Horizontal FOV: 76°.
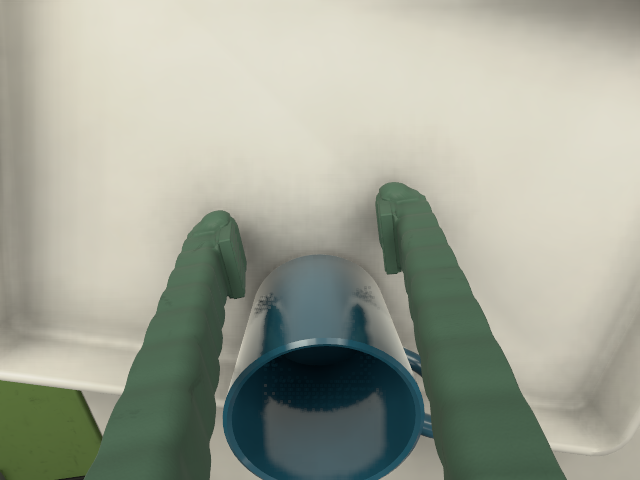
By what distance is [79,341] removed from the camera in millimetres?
270

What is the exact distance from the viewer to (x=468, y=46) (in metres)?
0.216

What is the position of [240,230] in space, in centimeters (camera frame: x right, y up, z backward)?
(-4.8, 0.6, -24.9)

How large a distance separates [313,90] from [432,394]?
17.5cm

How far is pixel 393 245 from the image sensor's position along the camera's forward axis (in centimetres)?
19.9

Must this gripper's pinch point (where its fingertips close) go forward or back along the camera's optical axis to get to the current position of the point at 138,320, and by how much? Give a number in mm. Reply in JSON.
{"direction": "forward", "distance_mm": 36}

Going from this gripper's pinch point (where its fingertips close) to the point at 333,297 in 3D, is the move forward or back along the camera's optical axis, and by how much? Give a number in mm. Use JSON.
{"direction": "back", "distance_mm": 34}

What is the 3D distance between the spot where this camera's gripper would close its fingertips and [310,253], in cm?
2.5

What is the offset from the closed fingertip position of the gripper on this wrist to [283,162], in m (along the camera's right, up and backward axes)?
(-0.015, 0.041, -0.001)

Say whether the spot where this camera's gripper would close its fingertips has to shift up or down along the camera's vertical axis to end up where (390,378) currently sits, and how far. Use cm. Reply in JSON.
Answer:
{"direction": "down", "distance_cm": 8.1}

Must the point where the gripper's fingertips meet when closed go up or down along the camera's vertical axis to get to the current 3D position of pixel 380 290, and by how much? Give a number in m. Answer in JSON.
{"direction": "down", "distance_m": 0.037}

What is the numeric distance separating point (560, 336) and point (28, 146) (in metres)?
0.355

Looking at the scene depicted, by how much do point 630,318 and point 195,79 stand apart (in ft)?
1.032

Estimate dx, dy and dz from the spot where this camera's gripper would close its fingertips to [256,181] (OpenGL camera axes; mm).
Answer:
(-31, 30, -5)

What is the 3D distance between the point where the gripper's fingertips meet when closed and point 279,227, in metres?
0.025

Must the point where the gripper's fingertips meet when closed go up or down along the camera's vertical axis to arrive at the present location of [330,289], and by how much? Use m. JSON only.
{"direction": "down", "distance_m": 0.029}

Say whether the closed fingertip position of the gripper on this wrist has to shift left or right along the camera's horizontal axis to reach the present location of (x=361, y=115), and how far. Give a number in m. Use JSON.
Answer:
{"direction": "right", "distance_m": 0.029}

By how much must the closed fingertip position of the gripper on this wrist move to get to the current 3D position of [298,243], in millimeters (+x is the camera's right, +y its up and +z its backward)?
(-7, -6, -20)

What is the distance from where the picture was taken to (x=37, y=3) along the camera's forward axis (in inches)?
7.98

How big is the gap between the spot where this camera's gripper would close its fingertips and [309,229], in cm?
1.7
